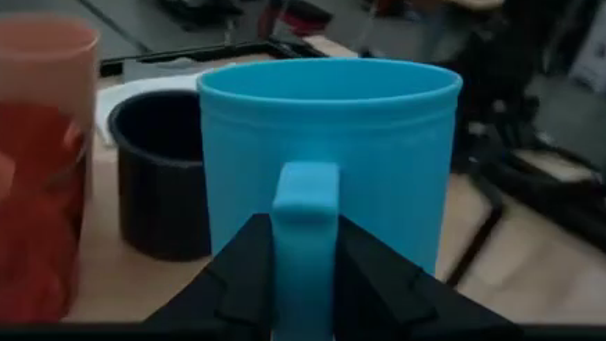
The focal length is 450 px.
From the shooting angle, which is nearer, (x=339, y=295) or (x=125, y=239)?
(x=339, y=295)

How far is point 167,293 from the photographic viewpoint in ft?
0.97

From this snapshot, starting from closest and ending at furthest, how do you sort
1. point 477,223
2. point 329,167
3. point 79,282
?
1. point 329,167
2. point 79,282
3. point 477,223

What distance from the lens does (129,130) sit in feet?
1.01

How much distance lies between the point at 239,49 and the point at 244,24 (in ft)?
9.33

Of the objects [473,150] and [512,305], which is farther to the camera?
[473,150]

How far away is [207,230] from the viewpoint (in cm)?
31.8

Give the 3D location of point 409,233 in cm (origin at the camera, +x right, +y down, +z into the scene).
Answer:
(3.1, 1.8, 13.5)

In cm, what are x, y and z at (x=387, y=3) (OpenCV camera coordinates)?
(72.7, -145.4, 394.6)

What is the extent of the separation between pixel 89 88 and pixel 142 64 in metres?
0.36

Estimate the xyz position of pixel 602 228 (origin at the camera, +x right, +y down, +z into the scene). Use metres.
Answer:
(0.338, 0.065, 0.540)

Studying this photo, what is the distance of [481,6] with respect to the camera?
2211mm

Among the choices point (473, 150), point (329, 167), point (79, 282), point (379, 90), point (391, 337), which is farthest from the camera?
point (473, 150)

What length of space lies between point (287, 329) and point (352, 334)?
0.02 metres

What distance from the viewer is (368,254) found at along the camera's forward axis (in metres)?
0.08

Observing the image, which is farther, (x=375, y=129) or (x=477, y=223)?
(x=477, y=223)

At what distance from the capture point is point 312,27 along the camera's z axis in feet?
10.27

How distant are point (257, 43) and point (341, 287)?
75.8cm

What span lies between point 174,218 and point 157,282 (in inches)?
1.89

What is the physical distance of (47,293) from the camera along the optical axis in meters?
0.24

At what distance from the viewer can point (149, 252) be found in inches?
12.45

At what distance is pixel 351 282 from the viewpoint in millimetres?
78

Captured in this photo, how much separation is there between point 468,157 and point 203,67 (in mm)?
394
